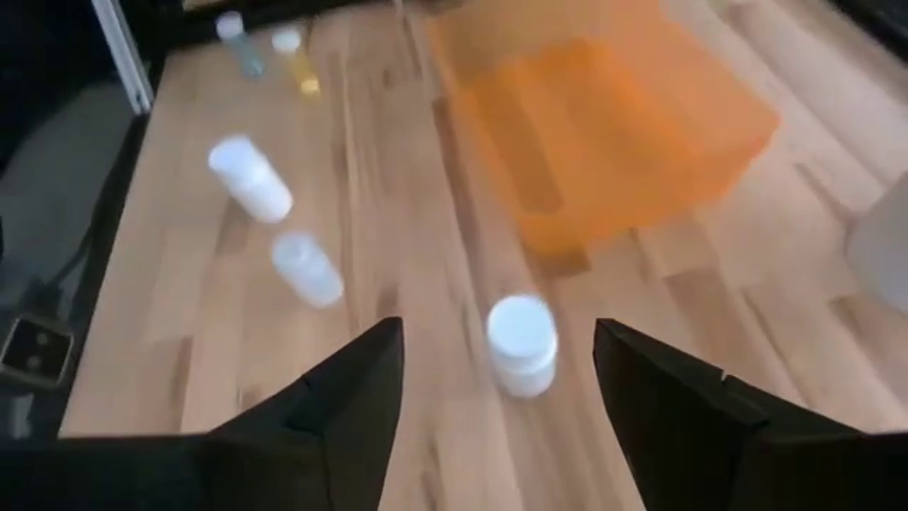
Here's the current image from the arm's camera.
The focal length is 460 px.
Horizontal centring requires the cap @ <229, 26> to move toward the right.
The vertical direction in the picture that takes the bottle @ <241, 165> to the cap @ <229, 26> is up.
